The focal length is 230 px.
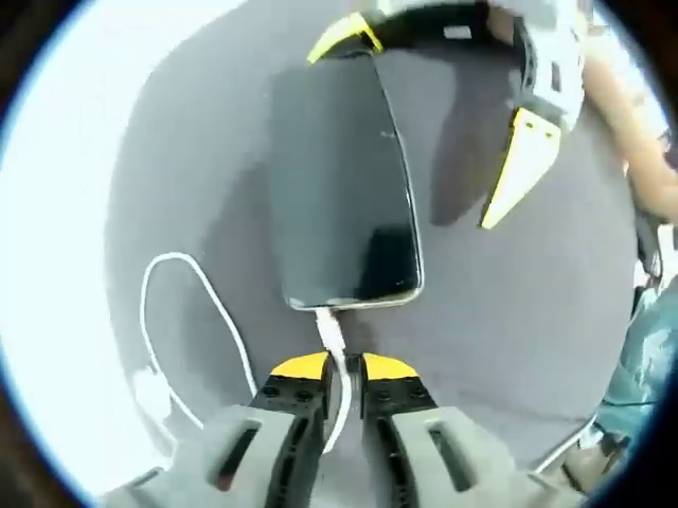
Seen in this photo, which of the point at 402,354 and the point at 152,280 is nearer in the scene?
the point at 402,354

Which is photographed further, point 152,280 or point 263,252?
point 152,280

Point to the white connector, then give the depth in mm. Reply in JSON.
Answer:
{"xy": [328, 330], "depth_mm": 118}

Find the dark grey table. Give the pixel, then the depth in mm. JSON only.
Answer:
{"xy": [477, 318], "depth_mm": 105}

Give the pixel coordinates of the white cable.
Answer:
(210, 290)

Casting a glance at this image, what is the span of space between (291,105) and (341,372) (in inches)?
6.83

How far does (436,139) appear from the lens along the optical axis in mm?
109

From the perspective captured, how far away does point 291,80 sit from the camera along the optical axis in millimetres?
127

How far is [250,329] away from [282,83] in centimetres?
18.1

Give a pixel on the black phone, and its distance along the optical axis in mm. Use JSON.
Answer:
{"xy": [339, 191], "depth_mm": 116}

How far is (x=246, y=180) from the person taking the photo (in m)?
0.136

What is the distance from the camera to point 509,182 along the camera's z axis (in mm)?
66

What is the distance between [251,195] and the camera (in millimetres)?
134

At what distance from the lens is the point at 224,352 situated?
0.140 metres

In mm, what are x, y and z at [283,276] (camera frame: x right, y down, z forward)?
(-35, 13, 127)

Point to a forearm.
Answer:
[636,116]

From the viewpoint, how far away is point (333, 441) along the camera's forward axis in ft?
0.392

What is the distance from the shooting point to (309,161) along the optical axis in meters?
0.121

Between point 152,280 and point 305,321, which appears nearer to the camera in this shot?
point 305,321

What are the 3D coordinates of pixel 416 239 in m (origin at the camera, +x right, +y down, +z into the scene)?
(0.037, -0.008, 0.108)

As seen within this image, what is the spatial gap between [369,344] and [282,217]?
8.8cm

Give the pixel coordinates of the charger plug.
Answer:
[148,392]

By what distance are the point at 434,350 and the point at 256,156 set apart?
165mm
